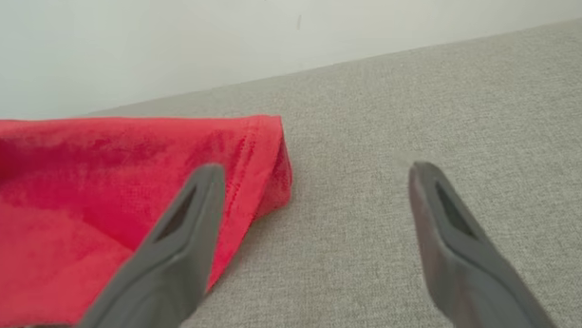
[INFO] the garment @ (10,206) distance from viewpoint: 205 millimetres
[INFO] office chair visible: no
